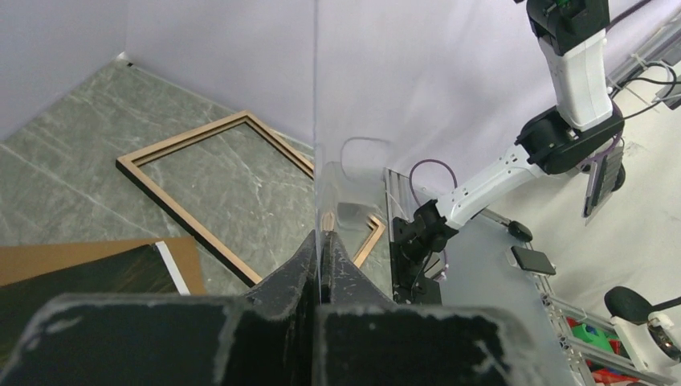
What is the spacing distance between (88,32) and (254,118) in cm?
35.7

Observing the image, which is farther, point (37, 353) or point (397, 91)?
point (397, 91)

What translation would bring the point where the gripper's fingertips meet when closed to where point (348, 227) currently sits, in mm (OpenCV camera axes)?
(25, 56, 628)

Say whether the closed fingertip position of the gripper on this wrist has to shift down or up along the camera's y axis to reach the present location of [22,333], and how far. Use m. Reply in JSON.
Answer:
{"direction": "down", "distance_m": 0.139}

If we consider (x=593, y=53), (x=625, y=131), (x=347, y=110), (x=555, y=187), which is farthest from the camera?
(x=555, y=187)

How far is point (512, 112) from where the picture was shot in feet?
2.808

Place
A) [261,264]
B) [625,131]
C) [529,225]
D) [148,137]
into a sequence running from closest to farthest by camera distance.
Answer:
[261,264]
[148,137]
[625,131]
[529,225]

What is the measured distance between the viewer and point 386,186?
958 millimetres

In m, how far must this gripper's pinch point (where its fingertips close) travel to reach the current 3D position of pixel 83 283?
0.455

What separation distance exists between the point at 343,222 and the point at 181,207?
343 mm

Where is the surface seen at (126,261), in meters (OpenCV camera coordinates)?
(-0.305, 0.095, 0.492)

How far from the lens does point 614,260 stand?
153.1 cm

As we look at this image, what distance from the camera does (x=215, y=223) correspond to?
0.612 m

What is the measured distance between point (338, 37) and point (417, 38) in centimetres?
17.1

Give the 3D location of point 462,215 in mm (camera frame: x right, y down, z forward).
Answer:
(242, 41, 679)

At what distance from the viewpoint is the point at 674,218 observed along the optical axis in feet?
4.380

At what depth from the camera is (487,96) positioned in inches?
32.80

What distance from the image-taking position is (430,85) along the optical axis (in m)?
0.822

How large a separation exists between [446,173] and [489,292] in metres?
0.341

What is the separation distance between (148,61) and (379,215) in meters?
0.665

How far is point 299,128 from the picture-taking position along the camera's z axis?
91.9cm

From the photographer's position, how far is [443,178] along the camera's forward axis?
39.87 inches

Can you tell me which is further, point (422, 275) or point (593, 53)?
point (422, 275)

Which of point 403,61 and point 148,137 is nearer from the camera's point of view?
point 148,137

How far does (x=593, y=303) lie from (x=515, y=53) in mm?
1591

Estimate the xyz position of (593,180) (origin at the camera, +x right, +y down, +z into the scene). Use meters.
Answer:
(0.582, -0.034, 0.788)

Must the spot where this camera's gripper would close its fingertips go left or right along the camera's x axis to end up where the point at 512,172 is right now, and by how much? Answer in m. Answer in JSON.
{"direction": "right", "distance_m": 0.313}
